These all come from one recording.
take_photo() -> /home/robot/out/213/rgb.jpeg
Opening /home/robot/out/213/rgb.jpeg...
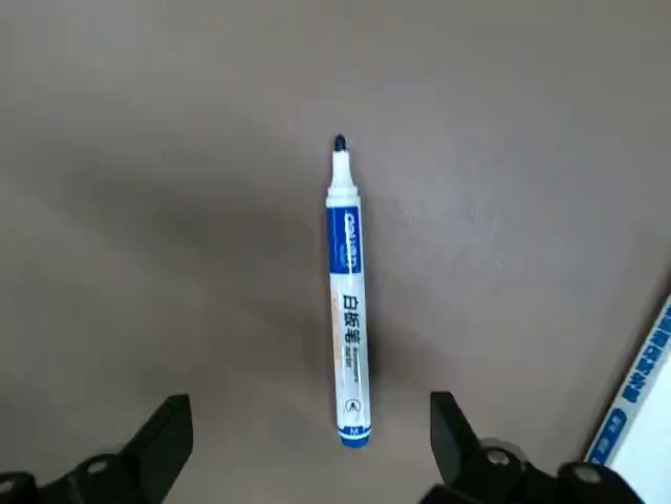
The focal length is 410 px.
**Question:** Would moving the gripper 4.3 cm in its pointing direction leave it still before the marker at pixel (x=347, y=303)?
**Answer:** no

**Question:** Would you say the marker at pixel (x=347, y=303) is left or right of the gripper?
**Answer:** right

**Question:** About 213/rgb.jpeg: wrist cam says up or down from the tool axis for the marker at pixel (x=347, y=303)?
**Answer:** up

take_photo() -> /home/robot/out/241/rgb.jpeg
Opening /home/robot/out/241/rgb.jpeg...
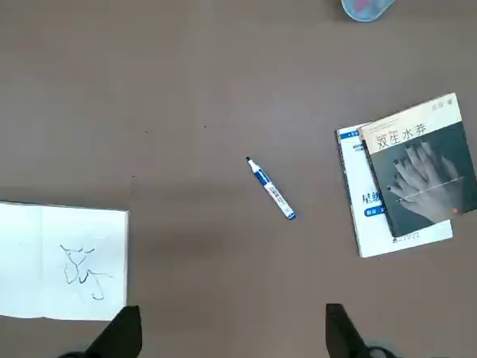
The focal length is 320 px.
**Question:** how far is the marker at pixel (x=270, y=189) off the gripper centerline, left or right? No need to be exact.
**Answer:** 4 cm to the right

